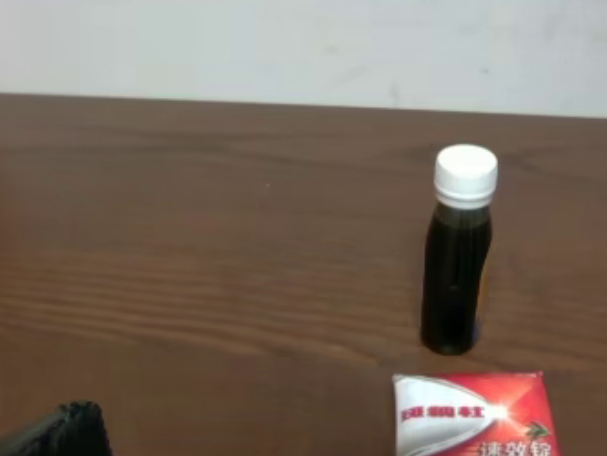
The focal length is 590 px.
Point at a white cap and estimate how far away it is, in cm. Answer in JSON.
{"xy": [467, 163], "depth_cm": 28.0}
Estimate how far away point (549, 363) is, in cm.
32.4
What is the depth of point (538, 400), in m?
0.26
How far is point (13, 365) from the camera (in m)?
0.33
